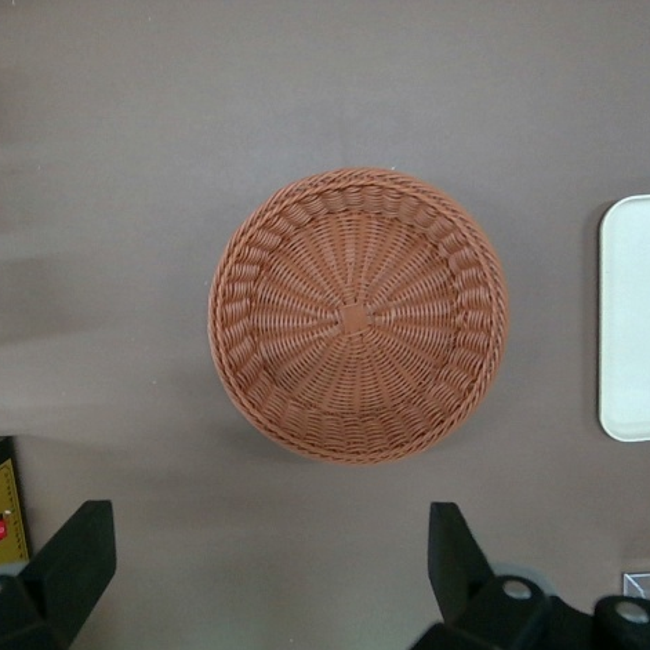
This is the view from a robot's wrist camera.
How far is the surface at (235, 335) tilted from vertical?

Roughly 31 degrees.

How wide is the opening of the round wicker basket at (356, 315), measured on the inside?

Roughly 10.8 in.

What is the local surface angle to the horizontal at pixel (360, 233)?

Roughly 1 degree.

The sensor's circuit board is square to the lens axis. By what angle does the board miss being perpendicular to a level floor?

Roughly 82 degrees.

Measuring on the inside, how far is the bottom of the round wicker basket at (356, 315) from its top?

Roughly 1.8 in.

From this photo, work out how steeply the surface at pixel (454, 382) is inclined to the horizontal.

Roughly 47 degrees.

